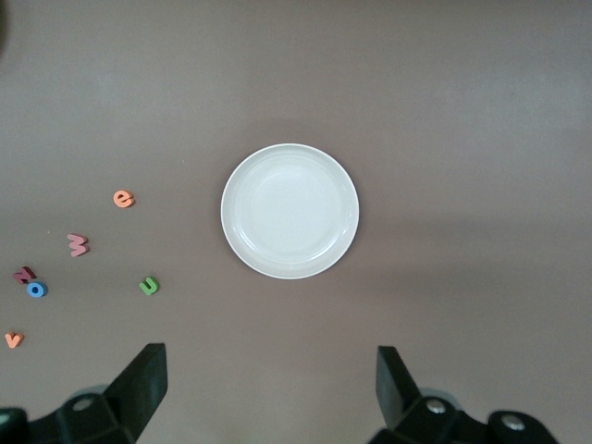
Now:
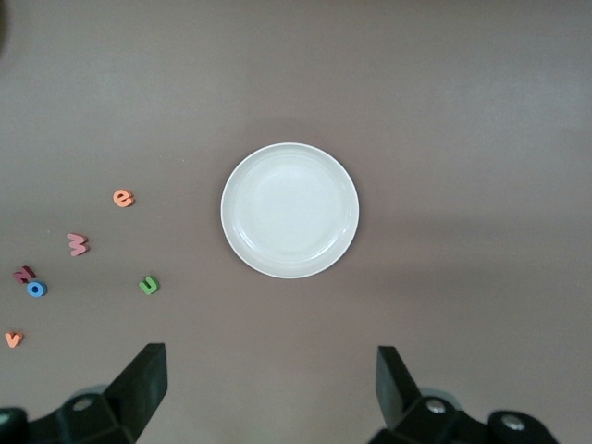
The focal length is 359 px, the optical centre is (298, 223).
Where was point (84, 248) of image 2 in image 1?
[84, 248]
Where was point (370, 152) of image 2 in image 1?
[370, 152]
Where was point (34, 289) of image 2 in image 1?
[34, 290]
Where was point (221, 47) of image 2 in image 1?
[221, 48]
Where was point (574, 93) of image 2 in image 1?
[574, 94]
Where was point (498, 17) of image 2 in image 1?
[498, 17]
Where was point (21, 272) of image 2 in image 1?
[21, 272]
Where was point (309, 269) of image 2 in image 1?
[309, 270]
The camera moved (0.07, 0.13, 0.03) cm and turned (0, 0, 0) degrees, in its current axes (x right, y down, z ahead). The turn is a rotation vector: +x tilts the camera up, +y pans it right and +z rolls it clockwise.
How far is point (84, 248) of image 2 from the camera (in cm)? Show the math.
Same point in image 1: (84, 248)
Lens distortion: small
Corrected for the turn = (84, 248) rotated by (0, 0, 0) degrees = (84, 248)
Parallax in x = 84 - 84 = 0 px, too small to triangulate
Estimated depth ≈ 54.8 cm
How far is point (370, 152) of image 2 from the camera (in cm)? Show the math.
Same point in image 1: (370, 152)
Lens distortion: small
Corrected for the turn = (370, 152) rotated by (0, 0, 0) degrees = (370, 152)
Parallax in x = 370 - 370 = 0 px, too small to triangulate
Estimated depth ≈ 51.9 cm
